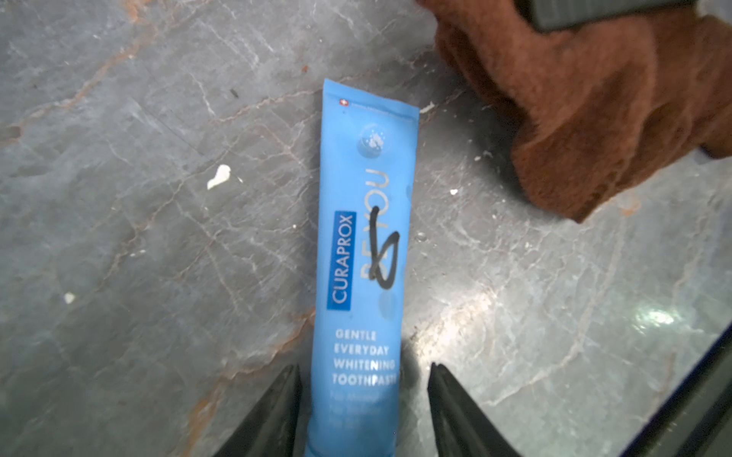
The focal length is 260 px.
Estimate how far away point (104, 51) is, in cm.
10.8
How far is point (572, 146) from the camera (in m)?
0.099
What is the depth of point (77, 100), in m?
0.103
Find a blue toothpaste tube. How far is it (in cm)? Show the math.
Position in the image: (360, 256)
Edge pixels: (316, 268), (405, 273)
Apparent size = sqrt((405 - 316)^2 + (273 - 268)^2) = 89 px
Real size: about 3.2 cm
Depth = focal length * real size / apparent size = 260 * 3.2 / 89 = 9.3 cm
